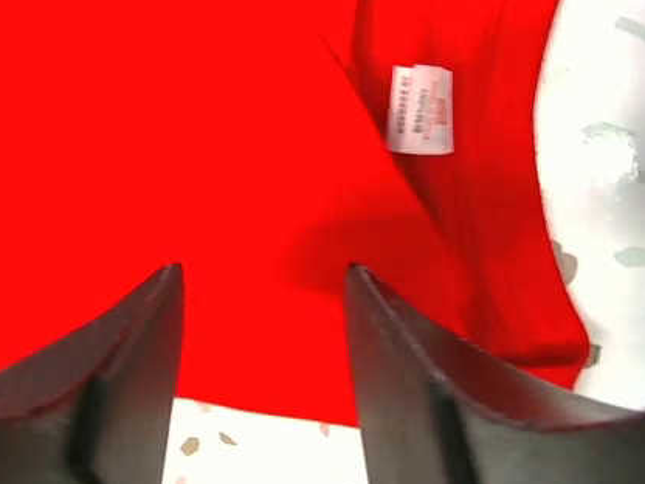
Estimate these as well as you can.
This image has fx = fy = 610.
<question>To centre the red cloth at <61, 59>, which direction would be productive to pan, left or right?</question>
<answer>Left</answer>
<question>If you covered the half of the photo that doesn't show the part of the red cloth at <61, 59>, which half would stay visible, right or left?</question>
<answer>Left</answer>
